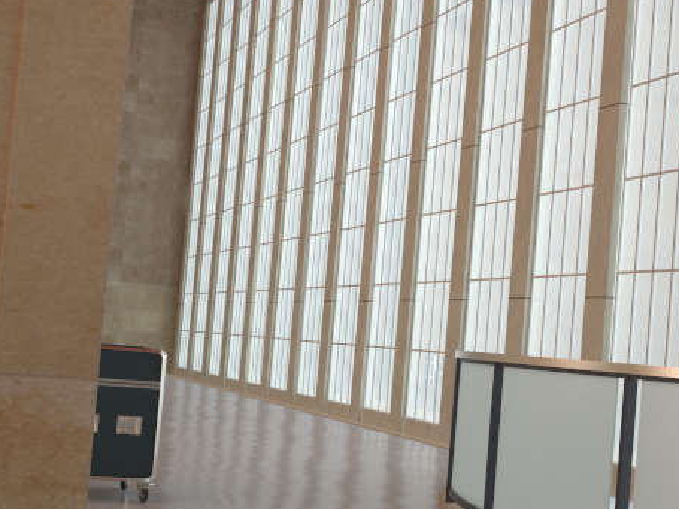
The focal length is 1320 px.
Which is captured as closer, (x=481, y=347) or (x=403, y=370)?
(x=481, y=347)

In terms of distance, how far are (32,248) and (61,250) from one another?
152 millimetres

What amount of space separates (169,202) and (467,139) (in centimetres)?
3337

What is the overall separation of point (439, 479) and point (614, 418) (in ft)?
24.1

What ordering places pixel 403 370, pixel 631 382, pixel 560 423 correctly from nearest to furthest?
pixel 631 382 < pixel 560 423 < pixel 403 370

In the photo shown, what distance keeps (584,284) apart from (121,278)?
39.3m

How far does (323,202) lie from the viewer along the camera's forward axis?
41.3m

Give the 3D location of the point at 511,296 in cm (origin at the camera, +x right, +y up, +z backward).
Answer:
(355, -87, -2715)

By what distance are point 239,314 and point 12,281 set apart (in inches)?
1716

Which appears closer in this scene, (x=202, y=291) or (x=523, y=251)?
(x=523, y=251)

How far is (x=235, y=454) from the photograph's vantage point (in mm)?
19363

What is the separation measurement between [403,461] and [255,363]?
27458mm

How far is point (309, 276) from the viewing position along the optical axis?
42.0m

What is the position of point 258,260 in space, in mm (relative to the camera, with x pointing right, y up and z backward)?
(-2914, -227, -48443)

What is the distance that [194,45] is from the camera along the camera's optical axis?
62.5m

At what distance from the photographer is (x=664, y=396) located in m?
10.2

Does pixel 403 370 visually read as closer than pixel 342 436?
No

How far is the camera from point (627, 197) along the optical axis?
23.3 m

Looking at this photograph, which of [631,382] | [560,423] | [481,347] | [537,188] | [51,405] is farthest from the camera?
[481,347]

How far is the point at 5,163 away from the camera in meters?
7.05

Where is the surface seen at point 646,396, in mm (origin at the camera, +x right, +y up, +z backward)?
(2461, -1135, -10419)

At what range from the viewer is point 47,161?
7.09 metres

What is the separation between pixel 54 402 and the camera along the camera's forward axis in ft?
23.1
